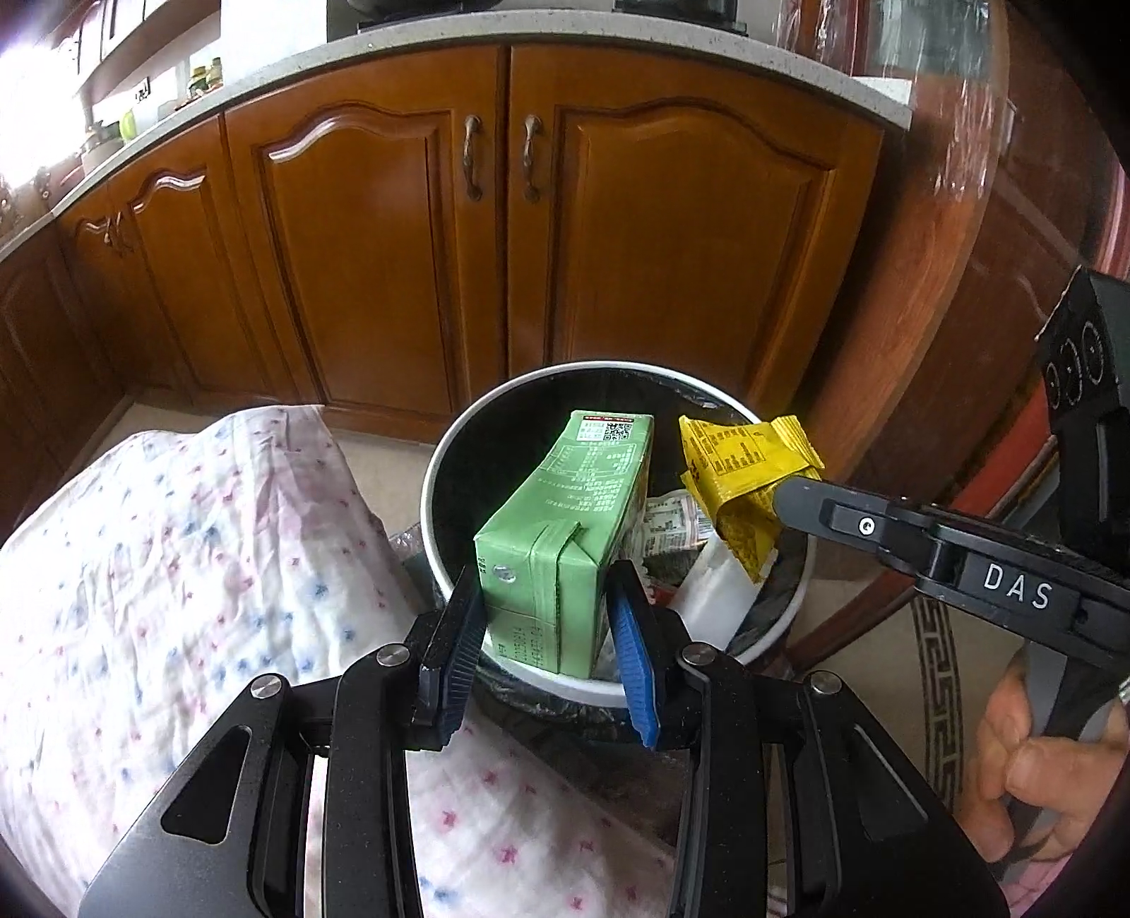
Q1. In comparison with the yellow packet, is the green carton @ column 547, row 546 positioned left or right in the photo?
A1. left

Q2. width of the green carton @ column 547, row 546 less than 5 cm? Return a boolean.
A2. true

